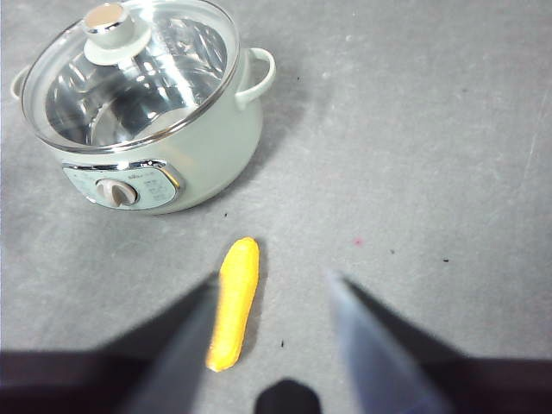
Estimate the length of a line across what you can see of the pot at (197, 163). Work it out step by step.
Actual size ≈ 23.9 cm
Edge pixels: (71, 180), (234, 21)
Size in the image = √((234 - 71)² + (180 - 21)²) = 228 px
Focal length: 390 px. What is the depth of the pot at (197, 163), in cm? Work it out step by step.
Distance = focal length · actual size / size in the image = 390 · 23.9 / 228 = 40.9 cm
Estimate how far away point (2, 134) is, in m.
0.588
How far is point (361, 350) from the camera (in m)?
0.082
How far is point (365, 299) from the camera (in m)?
0.123
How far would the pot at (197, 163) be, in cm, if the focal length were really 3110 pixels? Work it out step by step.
Distance = focal length · actual size / size in the image = 3110 · 23.9 / 228 = 326.0 cm
